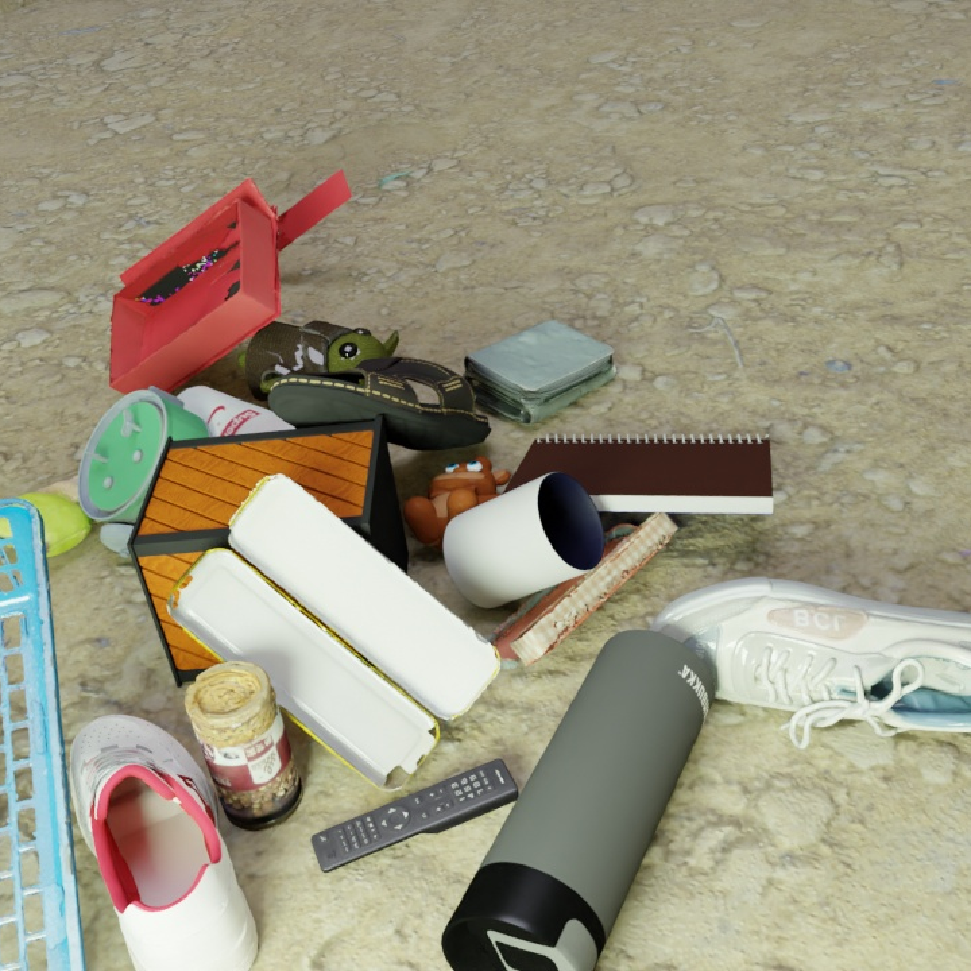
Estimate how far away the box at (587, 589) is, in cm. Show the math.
Edge pixels: (501, 660), (665, 514)
True span across the line of sight ≈ 16.9 cm
Apparent span = √((665 − 501)² + (660 − 514)²) = 220 px
Focal length ≈ 1240 px
Depth = focal length × true span ÷ apparent span = 1240 × 16.9 ÷ 220 = 95.3 cm
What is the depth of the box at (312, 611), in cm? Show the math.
Edge pixels: (230, 519), (462, 716)
True span across the line of sight ≈ 20.7 cm
Apparent span = √((462 − 230)² + (716 − 519)²) = 304 px
Depth = focal length × true span ÷ apparent span = 1240 × 20.7 ÷ 304 = 84.4 cm
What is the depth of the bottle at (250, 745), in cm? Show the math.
Edge pixels: (215, 664), (274, 823)
True span across the line of sight ≈ 11.2 cm
Apparent span = √((274 − 215)² + (823 − 664)²) = 170 px
Depth = focal length × true span ÷ apparent span = 1240 × 11.2 ÷ 170 = 81.7 cm
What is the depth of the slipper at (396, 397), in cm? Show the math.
Edge pixels: (272, 385), (490, 429)
True span across the line of sight ≈ 19.1 cm
Apparent span = √((490 − 272)² + (429 − 385)²) = 222 px
Depth = focal length × true span ÷ apparent span = 1240 × 19.1 ÷ 222 = 106.7 cm
